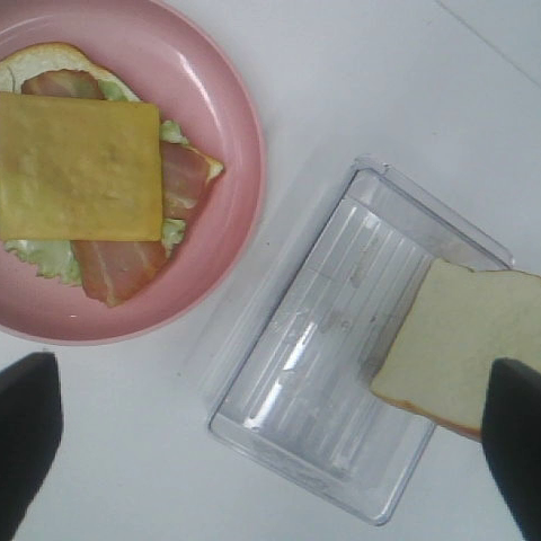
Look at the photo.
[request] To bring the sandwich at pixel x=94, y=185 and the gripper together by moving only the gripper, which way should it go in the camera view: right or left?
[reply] left
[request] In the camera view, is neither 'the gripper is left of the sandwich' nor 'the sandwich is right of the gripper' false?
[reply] no
